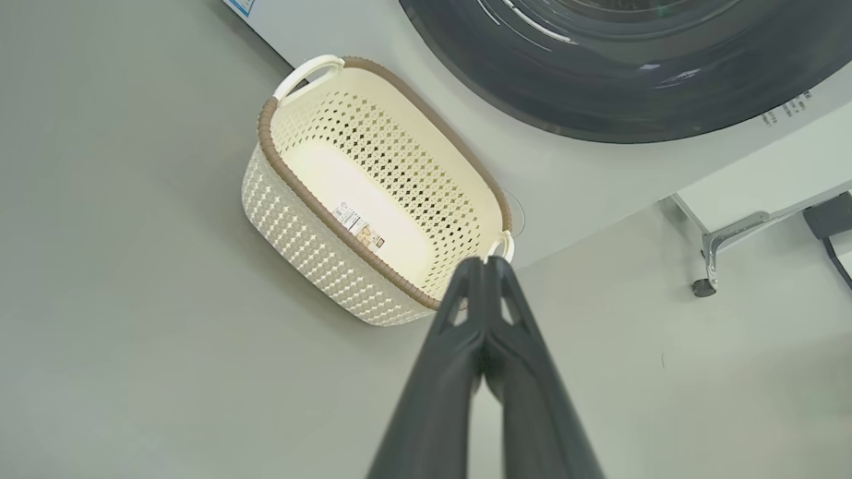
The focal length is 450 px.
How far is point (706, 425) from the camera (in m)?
0.969
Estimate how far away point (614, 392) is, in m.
0.804
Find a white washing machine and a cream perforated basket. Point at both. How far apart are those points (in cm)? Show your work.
White washing machine: pixel (710, 42), depth ≈ 41.4 cm
Cream perforated basket: pixel (374, 199), depth ≈ 62.5 cm
Gap across the image ≈ 39.0 cm
Depth gap = 62.5 - 41.4 = 21.1 cm
Total distance = √(gap across the image² + depth gap²) = √(39.0² + 21.1²) = 44.3 cm
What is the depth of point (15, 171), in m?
0.375
